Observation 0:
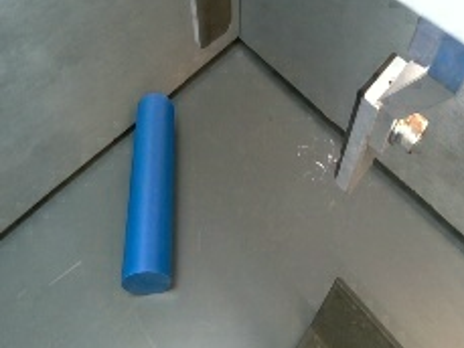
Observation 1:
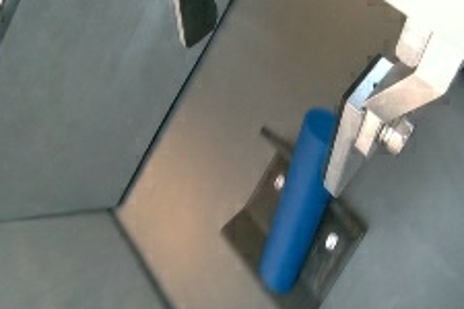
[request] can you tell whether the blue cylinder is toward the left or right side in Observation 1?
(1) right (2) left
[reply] 1
